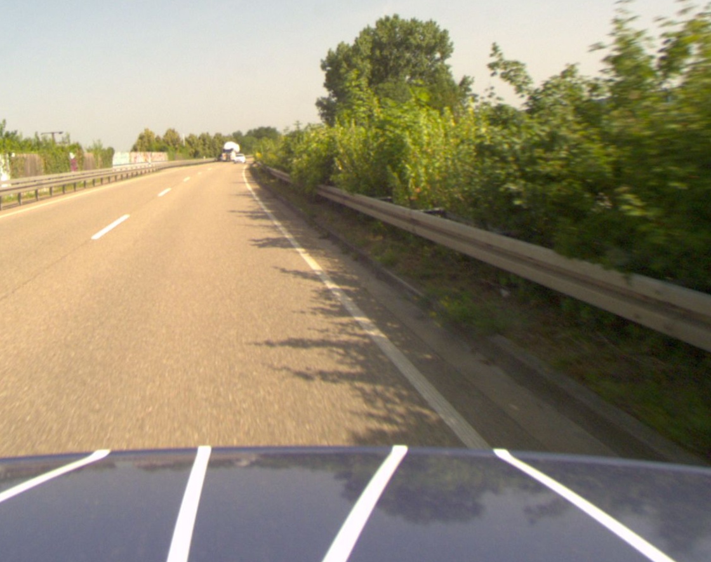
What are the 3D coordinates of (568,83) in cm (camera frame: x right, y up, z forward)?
(181, 175, 550)

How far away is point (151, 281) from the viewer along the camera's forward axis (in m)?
7.47

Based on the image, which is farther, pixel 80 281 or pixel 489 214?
pixel 80 281

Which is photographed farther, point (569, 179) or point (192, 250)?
point (192, 250)

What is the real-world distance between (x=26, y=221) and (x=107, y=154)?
33135 millimetres

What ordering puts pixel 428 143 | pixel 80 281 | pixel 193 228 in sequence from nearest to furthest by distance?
1. pixel 80 281
2. pixel 428 143
3. pixel 193 228

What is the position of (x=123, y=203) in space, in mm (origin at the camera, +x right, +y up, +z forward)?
(-7950, 2449, 18648)

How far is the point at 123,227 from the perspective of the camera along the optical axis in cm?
1251

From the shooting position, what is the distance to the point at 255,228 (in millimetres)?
12482

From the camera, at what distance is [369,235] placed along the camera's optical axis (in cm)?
1026

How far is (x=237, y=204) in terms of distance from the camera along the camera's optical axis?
717 inches

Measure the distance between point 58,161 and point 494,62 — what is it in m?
32.2

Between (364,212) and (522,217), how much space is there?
4.86m

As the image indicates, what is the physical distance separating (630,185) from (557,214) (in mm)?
522

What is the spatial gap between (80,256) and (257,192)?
1458 centimetres

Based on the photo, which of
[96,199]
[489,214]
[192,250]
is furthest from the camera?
[96,199]

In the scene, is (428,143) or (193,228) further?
(193,228)

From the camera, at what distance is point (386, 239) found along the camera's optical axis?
9.17 metres

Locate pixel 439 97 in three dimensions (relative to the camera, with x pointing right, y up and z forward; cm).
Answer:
(910, 2073, 6743)

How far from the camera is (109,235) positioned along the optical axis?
11310mm

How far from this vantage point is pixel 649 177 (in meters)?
4.33

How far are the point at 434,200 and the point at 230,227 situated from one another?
19.8ft

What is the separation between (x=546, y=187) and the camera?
4.80m
